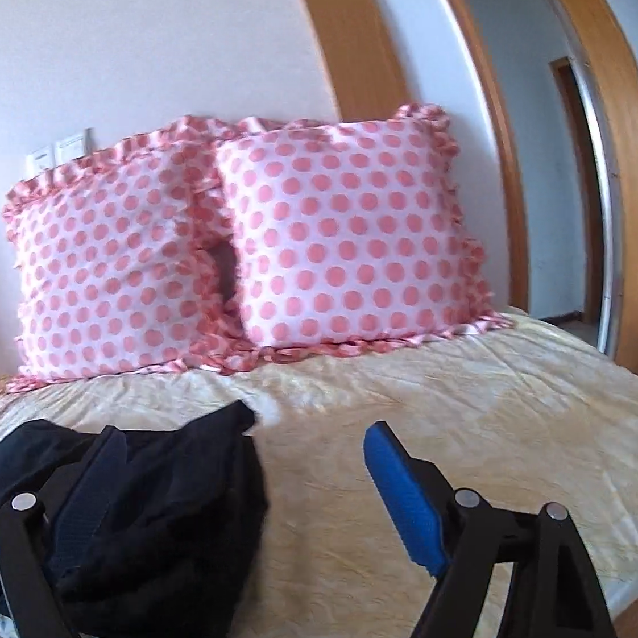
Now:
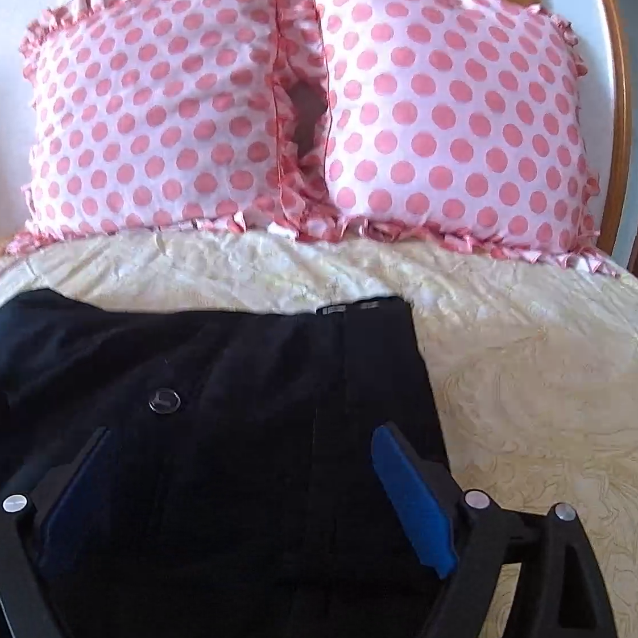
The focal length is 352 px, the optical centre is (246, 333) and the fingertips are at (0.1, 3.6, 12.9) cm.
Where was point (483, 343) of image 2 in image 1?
[341, 424]
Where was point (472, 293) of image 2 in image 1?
[343, 388]
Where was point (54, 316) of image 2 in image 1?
[48, 434]
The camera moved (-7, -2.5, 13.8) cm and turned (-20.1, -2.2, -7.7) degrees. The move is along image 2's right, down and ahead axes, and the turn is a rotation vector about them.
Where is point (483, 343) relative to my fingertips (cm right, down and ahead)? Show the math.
Same point in image 1: (341, 424)
Lens distortion: too large to triangulate
Depth by eye ≈ 21.8 cm
Right of the camera ≈ 17.6 cm
Down from the camera ≈ 0.7 cm
Offset = (right, down, depth) − fingertips = (17.6, 0.7, 21.8) − (0.1, 3.6, 12.9) = (17.5, -2.9, 8.9) cm
Between the fingers? no
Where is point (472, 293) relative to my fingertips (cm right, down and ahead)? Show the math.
Same point in image 1: (343, 388)
Lens distortion: too large to triangulate
Depth by eye ≈ 27.1 cm
Right of the camera ≈ 20.6 cm
Down from the camera ≈ -3.7 cm
Offset = (right, down, depth) − fingertips = (20.6, -3.7, 27.1) − (0.1, 3.6, 12.9) = (20.5, -7.3, 14.2) cm
Between the fingers? no
